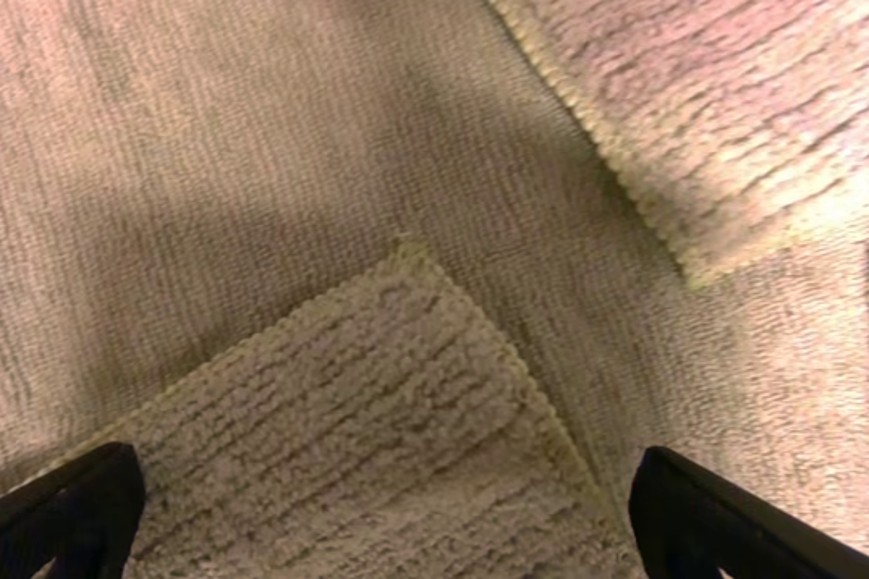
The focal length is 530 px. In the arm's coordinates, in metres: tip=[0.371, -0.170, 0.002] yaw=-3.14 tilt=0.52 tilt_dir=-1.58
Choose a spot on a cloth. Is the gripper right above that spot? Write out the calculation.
Cloth: pixel (149, 160)
Going straight down, the gripper lands at: (378, 462)
Error right in the picture: about -0.048 m
Error up in the picture: about 0.060 m
Picture right, in the arm's axes = (cos(yaw), sin(yaw)) = (cos(-3.14), sin(-3.14)) = (-1.000, -0.002)
Picture up, in the arm's axes = (-sin(yaw), cos(yaw)) = (0.002, -1.000)
Move = error right * picture right + error up * picture up = -0.048 * (-1.000, -0.002) + 0.060 * (0.002, -1.000) = (0.048, -0.060) m
Goal = tip + move = (0.371, -0.170) + (0.048, -0.060) = (0.419, -0.230) m
Distance to move = sqrt(0.048^2 + (-0.060)^2) = 0.077 m
Lined up (within 0.02 m)? 0.077 >= 0.02, so no
